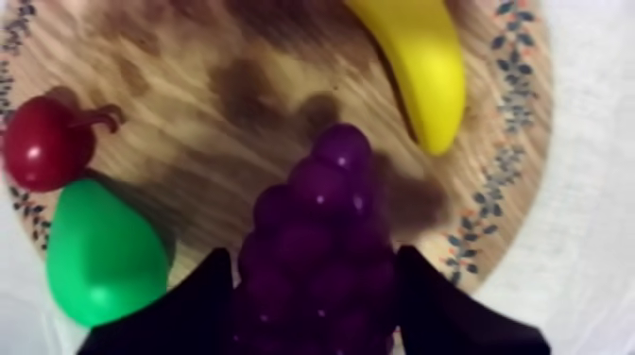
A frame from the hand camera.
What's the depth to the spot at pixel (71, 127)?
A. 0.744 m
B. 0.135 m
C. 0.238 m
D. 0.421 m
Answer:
B. 0.135 m
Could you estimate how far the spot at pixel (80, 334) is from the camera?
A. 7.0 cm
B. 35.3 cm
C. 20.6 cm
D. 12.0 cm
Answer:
C. 20.6 cm
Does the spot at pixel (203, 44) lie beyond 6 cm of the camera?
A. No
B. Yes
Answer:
B. Yes
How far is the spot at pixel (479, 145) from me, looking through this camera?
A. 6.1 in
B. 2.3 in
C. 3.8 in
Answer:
A. 6.1 in
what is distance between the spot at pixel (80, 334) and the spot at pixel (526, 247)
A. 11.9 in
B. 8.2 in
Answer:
A. 11.9 in
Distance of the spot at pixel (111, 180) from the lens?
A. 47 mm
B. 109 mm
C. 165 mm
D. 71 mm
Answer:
C. 165 mm
